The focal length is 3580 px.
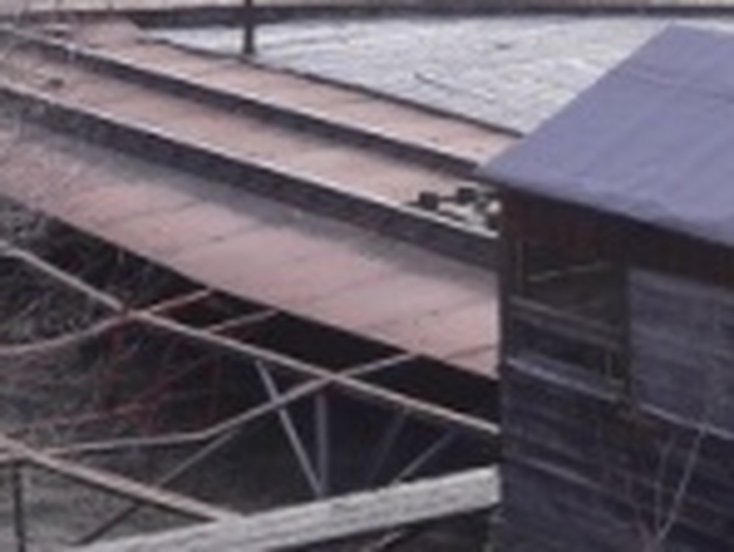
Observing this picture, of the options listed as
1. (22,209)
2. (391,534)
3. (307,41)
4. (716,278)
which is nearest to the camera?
(716,278)

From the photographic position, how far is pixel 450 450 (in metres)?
17.9

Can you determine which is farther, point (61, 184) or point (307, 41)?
point (307, 41)

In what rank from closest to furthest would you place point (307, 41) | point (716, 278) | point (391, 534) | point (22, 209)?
1. point (716, 278)
2. point (391, 534)
3. point (22, 209)
4. point (307, 41)

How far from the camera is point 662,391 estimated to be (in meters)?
13.8

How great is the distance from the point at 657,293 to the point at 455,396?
3.68m

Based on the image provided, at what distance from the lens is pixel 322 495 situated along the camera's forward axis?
1739 cm

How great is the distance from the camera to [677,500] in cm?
1361

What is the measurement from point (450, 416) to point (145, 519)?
2.17m

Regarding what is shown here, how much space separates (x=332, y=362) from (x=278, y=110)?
4.63m

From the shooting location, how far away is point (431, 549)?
16371mm

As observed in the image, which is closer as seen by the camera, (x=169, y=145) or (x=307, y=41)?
(x=169, y=145)

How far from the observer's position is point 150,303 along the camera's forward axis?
20.0 meters

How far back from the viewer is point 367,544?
52.3ft

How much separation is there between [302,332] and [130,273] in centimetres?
212

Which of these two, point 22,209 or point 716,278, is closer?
point 716,278

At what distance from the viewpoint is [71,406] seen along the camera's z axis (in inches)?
783

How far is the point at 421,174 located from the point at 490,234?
2080mm

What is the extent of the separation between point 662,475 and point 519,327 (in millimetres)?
1133

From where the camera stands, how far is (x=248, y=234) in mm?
20163

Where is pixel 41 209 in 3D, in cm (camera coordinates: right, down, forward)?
(-184, -38, 2037)

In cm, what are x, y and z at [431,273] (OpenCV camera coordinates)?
(34, -1, 1894)

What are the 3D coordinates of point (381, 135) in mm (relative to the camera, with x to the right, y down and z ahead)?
(92, -861, 21994)
